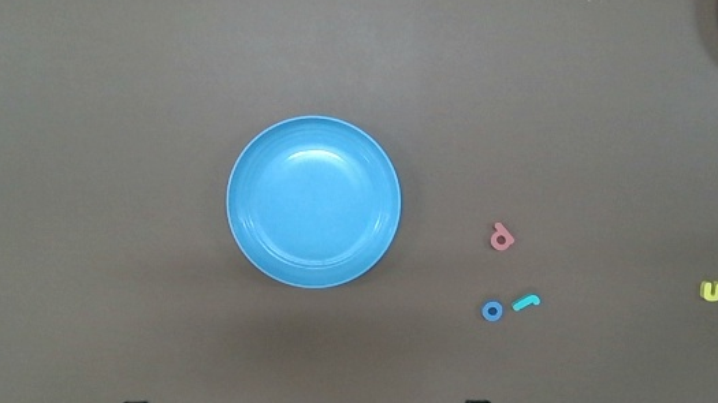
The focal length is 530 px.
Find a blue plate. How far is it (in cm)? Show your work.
Location: (315, 196)
Opposite edges: (227, 202), (400, 202)
Size in the image = 400 - 227 = 173 px
Physical size ≈ 19.7 cm
Distance from the camera = focal length * physical size / size in the image = 530 * 19.7 / 173 = 60.4 cm
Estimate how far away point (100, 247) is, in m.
0.634
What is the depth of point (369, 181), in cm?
61.9
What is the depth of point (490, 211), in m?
0.633
